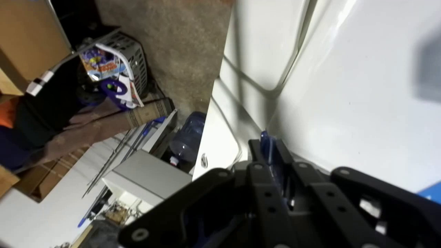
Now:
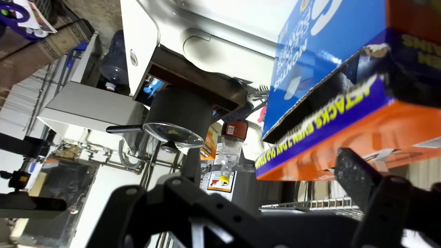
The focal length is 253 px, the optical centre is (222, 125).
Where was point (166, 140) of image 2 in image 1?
out of view
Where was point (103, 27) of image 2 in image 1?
[183, 107]
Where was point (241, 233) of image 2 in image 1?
on the gripper
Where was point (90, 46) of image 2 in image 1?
[168, 120]
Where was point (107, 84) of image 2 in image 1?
[172, 158]
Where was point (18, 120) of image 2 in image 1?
[87, 173]
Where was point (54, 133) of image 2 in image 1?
[111, 193]
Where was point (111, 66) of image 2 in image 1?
[180, 143]
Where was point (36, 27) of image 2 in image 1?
[129, 99]
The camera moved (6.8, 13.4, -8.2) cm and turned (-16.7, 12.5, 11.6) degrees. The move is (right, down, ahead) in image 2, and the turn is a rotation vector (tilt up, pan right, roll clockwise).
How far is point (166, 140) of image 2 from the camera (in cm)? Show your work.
In image 1: out of view, so can't triangulate
Depth by eye ≈ 76.0 cm
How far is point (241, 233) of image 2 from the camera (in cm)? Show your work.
In image 1: it moves with the camera, so can't triangulate
Depth by eye ≈ 7.7 cm
